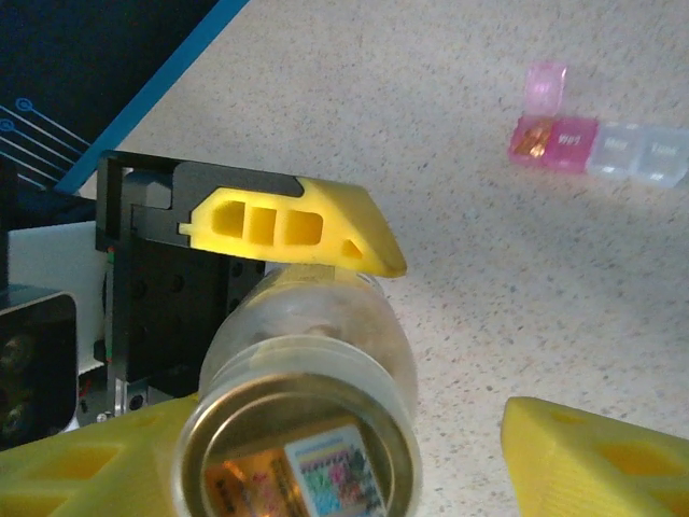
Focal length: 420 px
If I drew a straight line from the point at (x=37, y=162) to the point at (x=275, y=403), how long would it be, in inches? Answer in JSON.
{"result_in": 27.8}
camera to the point at (x=515, y=337) distance pls
Use inches. Answer in JSON.
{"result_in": 11.9}
How far from the camera would you say the point at (x=99, y=403) is, in inches? Answer in JSON.
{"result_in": 6.1}
